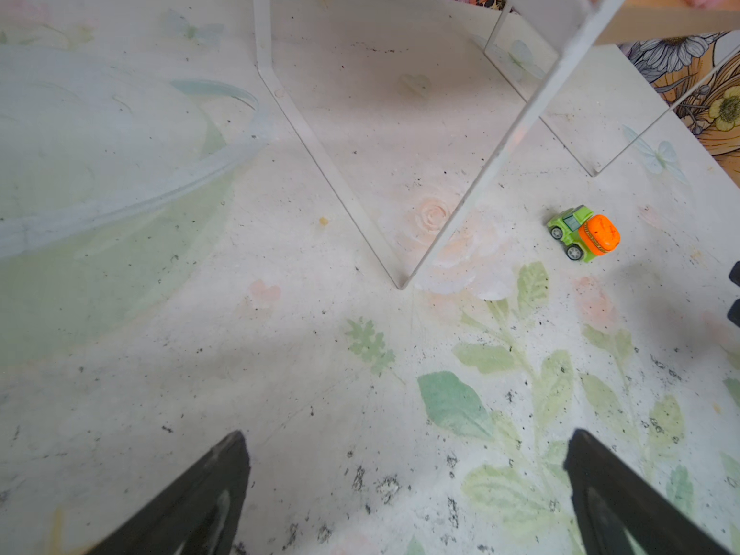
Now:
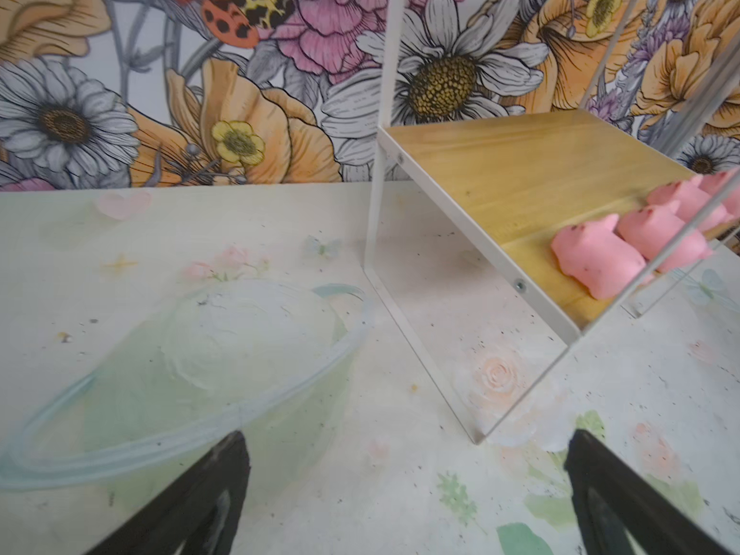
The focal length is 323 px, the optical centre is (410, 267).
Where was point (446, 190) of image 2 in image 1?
out of view
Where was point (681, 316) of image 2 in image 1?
[636, 181]
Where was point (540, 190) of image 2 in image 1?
out of view
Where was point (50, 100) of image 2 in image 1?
out of view
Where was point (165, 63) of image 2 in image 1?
out of view
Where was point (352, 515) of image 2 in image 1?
[218, 367]
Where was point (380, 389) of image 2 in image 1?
[272, 220]
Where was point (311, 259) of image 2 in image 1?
[171, 42]
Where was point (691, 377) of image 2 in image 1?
[637, 238]
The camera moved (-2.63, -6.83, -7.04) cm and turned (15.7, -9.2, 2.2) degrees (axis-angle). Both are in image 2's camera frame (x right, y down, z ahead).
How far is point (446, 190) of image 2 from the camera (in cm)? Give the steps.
Same point in image 1: out of view, so can't triangulate
Estimated depth: about 21.4 cm
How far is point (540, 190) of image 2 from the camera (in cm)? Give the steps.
Same point in image 1: out of view, so can't triangulate
Estimated depth: about 23.9 cm
